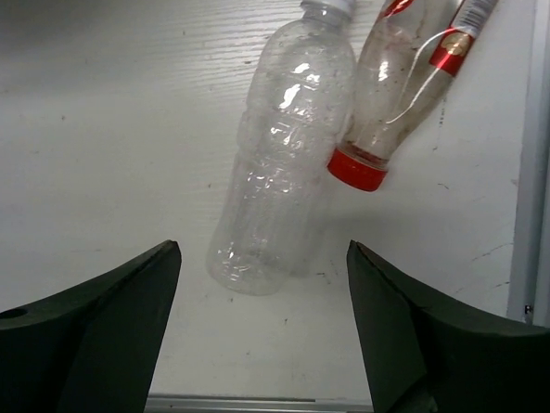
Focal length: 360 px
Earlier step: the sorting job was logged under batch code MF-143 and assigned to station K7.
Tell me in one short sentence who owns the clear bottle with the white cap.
The photo can't show who owns that bottle.
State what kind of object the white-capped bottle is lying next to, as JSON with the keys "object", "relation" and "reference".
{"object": "white-capped bottle", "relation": "next to", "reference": "red-capped bottle"}
Has point (465, 314) got more than 40mm of space between it and the camera? Write 1 for yes and 0 for no.
1
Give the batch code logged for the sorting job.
MF-143
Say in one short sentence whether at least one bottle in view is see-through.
Yes, at least one see-through bottle is in view.
Point (248, 364) — depth? A rough figure will do.
338mm
In three-dimensional space, how far apart are point (248, 364) and the red-capped bottle at pixel (399, 92)? A rough figure will do.
267mm
